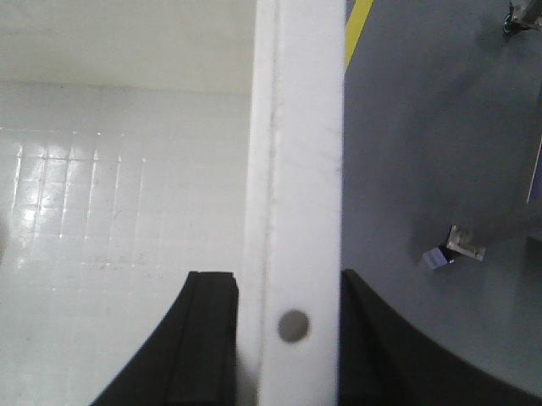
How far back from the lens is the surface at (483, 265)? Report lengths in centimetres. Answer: 119.8 centimeters
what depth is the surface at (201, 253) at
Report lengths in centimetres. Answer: 29.5 centimeters
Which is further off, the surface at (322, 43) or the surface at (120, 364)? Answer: the surface at (120, 364)
